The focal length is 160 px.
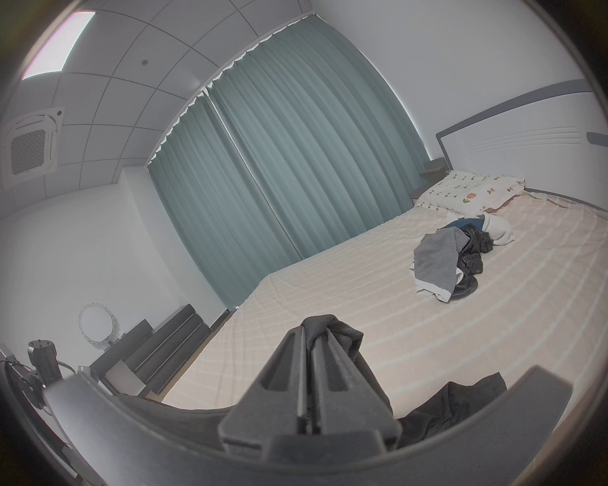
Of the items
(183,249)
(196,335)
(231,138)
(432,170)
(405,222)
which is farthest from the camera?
(183,249)

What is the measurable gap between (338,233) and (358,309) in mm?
1217

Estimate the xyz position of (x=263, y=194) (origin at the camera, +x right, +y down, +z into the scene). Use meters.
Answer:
(-0.438, -0.540, 1.751)

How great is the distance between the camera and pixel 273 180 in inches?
66.20

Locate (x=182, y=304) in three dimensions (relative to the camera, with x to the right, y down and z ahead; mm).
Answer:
(-1810, 916, 2028)

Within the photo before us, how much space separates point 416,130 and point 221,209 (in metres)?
2.358

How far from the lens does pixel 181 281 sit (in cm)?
203.7

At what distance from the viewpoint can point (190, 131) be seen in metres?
1.656

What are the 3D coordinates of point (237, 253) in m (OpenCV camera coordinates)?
(-0.880, 0.138, 2.105)

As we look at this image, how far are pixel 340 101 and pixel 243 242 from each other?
1942 millimetres

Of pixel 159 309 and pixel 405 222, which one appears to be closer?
pixel 405 222

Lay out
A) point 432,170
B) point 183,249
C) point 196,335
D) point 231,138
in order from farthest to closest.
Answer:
point 183,249, point 196,335, point 231,138, point 432,170

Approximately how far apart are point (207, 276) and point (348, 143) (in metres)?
2.668

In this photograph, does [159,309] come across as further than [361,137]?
Yes

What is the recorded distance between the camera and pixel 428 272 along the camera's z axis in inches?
17.84

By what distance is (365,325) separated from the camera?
0.481 m

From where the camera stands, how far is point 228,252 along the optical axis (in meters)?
2.129

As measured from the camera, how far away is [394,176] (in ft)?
4.694

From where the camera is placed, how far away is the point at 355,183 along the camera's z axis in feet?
4.987

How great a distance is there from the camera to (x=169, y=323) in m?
1.647

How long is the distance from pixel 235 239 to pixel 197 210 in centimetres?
71.6

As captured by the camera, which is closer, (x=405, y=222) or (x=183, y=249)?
(x=405, y=222)

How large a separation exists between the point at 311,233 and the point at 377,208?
2.421 ft
